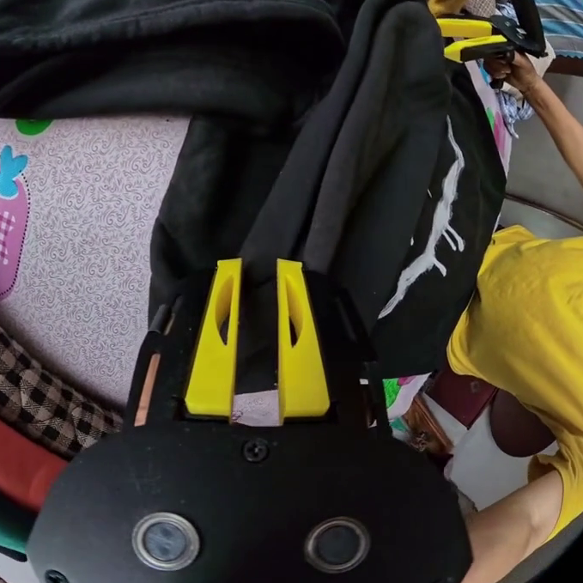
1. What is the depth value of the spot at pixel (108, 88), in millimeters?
around 92 mm
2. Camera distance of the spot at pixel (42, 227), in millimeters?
around 117 mm
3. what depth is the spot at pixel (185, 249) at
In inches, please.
around 6.8 in
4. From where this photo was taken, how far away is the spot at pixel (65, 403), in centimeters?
around 13.4 cm
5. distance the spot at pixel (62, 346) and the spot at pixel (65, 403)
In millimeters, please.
around 56 mm
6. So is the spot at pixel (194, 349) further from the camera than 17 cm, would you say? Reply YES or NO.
NO
